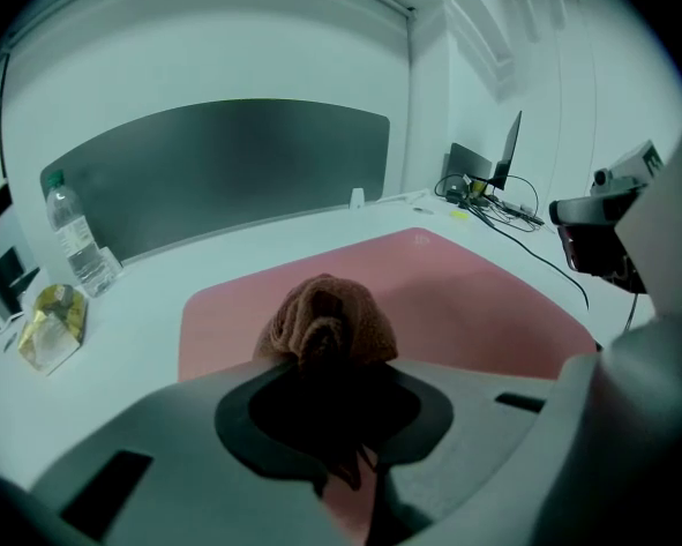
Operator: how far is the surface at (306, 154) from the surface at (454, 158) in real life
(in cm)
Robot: 70.8 centimetres.
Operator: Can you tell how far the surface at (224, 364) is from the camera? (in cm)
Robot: 11.8 centimetres.
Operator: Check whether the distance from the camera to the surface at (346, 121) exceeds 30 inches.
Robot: No.
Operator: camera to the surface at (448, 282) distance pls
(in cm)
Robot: 21.7 centimetres.
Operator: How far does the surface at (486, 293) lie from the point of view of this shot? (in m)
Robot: 0.199 metres.
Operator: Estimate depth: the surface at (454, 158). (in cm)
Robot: 62.2 centimetres.
